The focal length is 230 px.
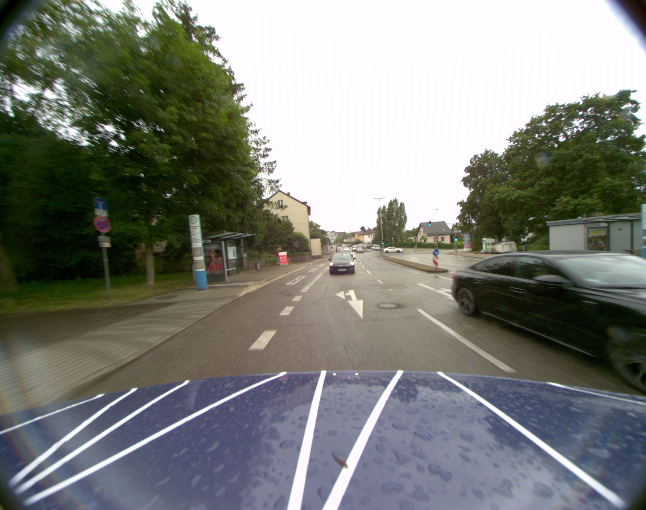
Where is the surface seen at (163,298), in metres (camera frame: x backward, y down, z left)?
(-9.39, 1.71, 6.67)

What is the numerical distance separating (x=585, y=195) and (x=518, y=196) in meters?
5.44

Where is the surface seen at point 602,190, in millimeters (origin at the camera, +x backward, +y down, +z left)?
(-21606, -6375, -26516)

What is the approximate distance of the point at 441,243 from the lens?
72.4 meters

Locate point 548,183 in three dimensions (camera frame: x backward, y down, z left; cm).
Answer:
(-2506, -820, -2481)

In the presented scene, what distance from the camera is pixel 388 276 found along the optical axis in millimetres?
14816

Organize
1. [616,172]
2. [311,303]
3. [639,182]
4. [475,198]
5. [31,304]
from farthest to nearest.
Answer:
[475,198] > [616,172] > [639,182] > [31,304] > [311,303]

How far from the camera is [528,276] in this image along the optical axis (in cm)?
503

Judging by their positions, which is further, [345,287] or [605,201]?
[605,201]

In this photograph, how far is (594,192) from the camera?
23470 mm

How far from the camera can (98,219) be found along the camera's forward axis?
26.6 feet

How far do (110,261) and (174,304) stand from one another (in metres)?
12.2

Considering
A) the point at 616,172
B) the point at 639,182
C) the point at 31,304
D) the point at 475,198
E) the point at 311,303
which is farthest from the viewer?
the point at 475,198

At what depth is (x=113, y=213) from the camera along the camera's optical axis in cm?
962

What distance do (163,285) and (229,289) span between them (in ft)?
15.6

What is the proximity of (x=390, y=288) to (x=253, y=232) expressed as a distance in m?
12.9

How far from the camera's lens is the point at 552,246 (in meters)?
22.7

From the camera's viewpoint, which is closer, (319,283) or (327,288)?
(327,288)

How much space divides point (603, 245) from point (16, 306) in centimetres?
3376

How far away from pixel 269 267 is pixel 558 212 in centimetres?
3107

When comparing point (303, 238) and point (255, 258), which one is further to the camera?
point (303, 238)

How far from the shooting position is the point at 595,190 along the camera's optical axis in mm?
23799

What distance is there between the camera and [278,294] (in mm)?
9539
